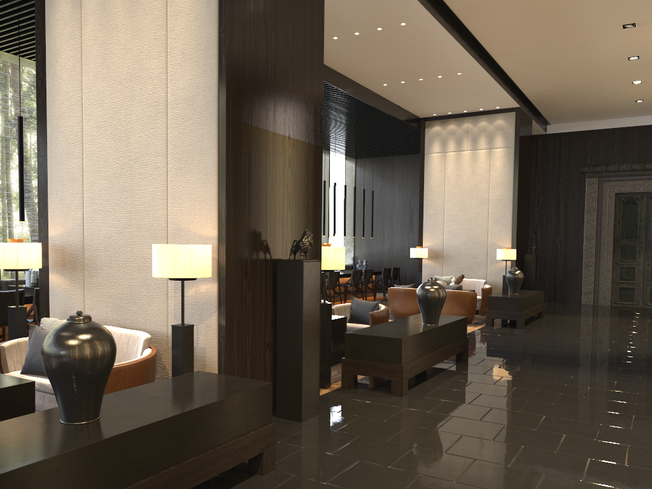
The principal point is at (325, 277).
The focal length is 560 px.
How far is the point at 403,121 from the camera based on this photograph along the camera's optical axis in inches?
457

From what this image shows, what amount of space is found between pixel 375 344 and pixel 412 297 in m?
5.12

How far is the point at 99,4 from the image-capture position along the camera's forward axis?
14.5ft

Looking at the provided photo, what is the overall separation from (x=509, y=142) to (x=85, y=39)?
355 inches

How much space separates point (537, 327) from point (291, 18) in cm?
700

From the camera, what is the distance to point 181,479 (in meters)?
2.65

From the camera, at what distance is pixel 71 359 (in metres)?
2.39

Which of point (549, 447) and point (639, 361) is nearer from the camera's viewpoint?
point (549, 447)

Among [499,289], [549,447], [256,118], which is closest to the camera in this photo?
[549,447]

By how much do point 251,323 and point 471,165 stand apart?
9010mm

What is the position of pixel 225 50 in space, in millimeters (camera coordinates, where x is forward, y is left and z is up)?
(3759, 673, 1516)

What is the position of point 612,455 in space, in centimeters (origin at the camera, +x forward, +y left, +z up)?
(360, -183, -114)

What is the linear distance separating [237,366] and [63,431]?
167 centimetres

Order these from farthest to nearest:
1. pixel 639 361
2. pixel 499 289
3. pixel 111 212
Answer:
pixel 499 289 → pixel 639 361 → pixel 111 212

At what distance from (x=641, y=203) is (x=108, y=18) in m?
12.5

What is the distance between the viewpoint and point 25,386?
3.21 meters

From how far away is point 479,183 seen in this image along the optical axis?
1182 cm

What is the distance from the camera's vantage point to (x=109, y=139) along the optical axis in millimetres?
4409

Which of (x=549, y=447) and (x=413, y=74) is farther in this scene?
(x=413, y=74)

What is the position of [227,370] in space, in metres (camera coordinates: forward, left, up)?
(3.89, 0.68, -0.64)

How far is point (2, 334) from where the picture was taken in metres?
6.33

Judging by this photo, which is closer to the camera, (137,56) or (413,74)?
(137,56)

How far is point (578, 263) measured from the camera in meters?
13.7
